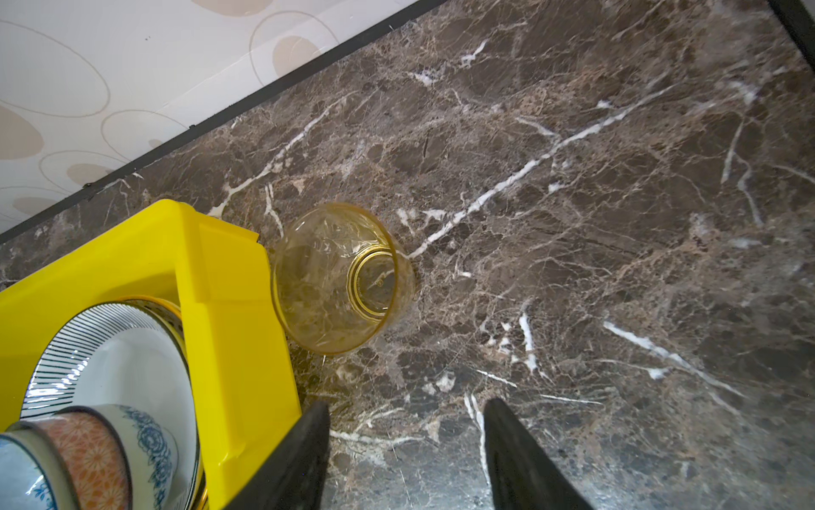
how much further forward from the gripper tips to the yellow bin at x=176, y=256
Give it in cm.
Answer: approx. 10.9 cm
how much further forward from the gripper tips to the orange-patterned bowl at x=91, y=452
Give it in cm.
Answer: approx. 4.7 cm
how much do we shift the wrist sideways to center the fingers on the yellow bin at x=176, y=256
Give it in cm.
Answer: left 15.1 cm
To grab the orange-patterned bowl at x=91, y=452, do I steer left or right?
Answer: left
